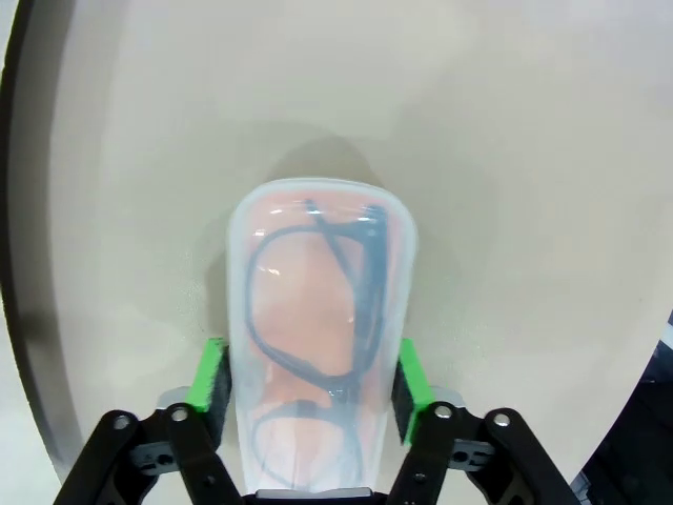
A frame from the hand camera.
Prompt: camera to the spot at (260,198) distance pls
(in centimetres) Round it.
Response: 12cm

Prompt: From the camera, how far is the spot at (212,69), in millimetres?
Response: 121mm

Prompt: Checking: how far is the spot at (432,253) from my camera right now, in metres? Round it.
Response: 0.15m

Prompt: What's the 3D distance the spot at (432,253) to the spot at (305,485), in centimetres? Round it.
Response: 11cm

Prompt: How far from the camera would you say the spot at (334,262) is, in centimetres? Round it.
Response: 12cm

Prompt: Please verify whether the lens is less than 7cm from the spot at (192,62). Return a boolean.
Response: false

